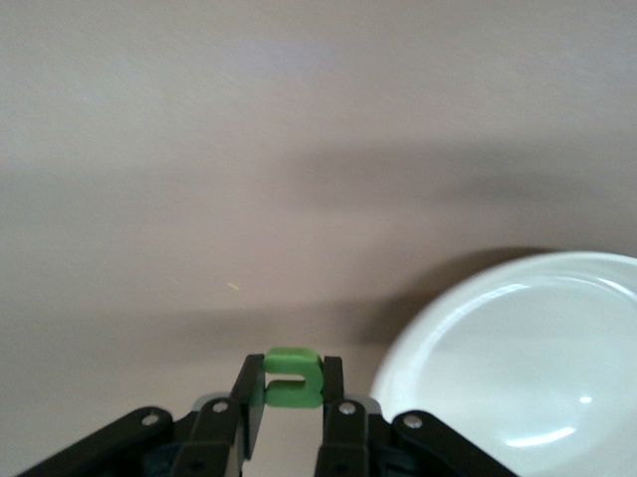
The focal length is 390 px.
Who's farther from the camera here, the beige plate @ [518, 348] or pixel [323, 58]?
beige plate @ [518, 348]
Is pixel [228, 353] more distant from the camera than 300 millimetres? True or false?
false
From where this photo was taken, how far away is pixel [59, 307] in millimetres?
221
